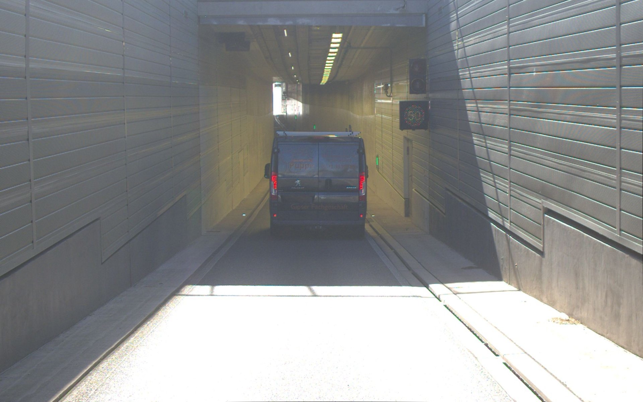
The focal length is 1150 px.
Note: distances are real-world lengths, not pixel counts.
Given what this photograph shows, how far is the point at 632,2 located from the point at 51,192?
5111 mm

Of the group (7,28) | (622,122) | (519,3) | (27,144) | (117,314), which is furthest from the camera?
(519,3)

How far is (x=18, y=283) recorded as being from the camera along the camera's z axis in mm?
8791

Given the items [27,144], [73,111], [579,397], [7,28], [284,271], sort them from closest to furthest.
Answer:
1. [579,397]
2. [7,28]
3. [27,144]
4. [73,111]
5. [284,271]

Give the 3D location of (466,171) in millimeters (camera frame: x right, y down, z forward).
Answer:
(2560, -443, 20002)

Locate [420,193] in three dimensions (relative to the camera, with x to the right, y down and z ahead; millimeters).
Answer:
(2723, -80, 30914)

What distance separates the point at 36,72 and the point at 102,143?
288cm

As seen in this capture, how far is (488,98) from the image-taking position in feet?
55.9

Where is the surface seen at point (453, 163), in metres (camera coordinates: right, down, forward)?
(2.56, -0.62, 21.82)

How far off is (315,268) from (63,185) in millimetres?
7547

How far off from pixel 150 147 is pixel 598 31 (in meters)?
7.29

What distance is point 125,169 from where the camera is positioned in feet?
44.9

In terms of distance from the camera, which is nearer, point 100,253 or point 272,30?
point 100,253

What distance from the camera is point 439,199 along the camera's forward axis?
24706 millimetres

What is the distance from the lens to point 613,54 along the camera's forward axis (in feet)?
32.5

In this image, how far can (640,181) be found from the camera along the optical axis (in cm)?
919

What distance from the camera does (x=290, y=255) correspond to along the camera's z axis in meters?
19.7

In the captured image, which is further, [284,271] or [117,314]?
[284,271]

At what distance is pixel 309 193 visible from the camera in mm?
23108

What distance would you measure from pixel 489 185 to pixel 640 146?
26.3 ft

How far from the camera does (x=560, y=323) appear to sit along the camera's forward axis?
36.6 ft

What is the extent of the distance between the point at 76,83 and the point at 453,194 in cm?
1197

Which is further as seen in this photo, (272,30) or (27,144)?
(272,30)
